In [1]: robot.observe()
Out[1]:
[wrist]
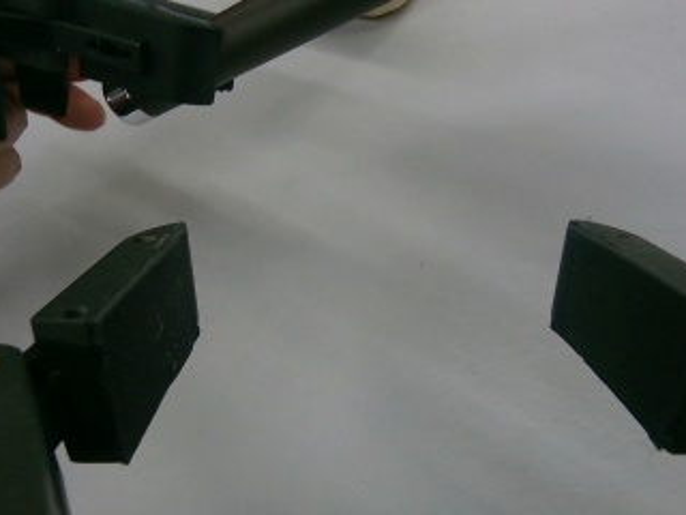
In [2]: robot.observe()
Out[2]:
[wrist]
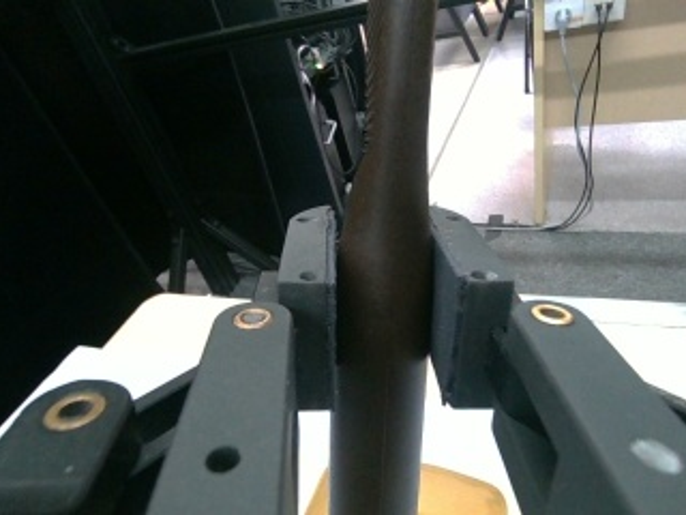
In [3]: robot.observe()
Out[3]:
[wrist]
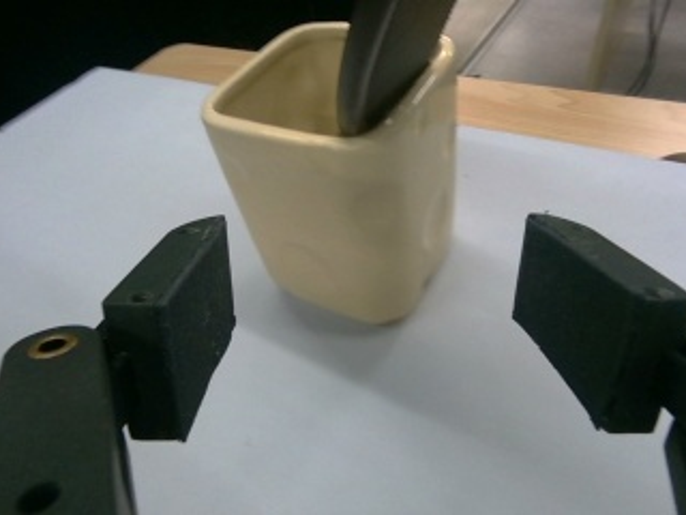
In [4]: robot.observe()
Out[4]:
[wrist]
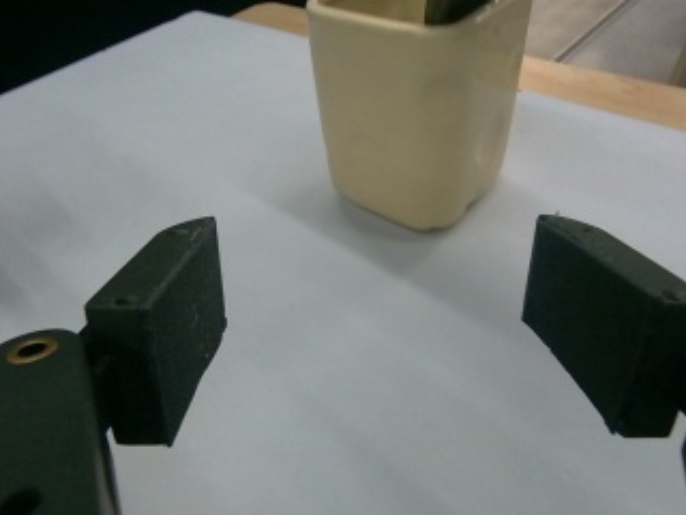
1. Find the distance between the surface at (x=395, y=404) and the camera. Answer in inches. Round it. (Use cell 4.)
Approximately 8 inches.
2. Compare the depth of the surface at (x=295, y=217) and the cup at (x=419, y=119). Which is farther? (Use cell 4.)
The farther one is the surface at (x=295, y=217).
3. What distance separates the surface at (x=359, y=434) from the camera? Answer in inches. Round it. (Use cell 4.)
The camera is 7 inches from the surface at (x=359, y=434).
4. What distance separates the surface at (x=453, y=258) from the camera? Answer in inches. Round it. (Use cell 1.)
Approximately 8 inches.
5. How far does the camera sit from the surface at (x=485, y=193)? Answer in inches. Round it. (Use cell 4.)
I'd say 11 inches.
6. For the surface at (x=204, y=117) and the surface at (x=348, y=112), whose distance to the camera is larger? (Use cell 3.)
It's the surface at (x=204, y=117).
